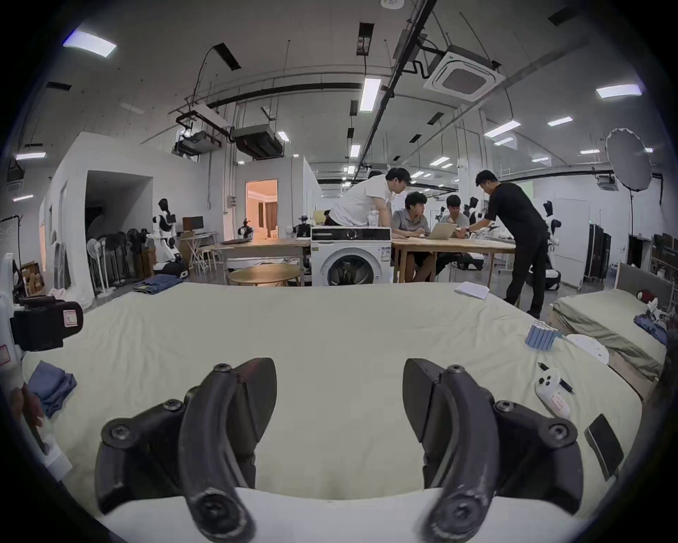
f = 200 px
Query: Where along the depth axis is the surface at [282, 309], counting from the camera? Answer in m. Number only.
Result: 0.7
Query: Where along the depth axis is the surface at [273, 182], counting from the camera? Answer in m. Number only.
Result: 5.9
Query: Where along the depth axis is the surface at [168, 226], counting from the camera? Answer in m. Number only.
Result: 2.7
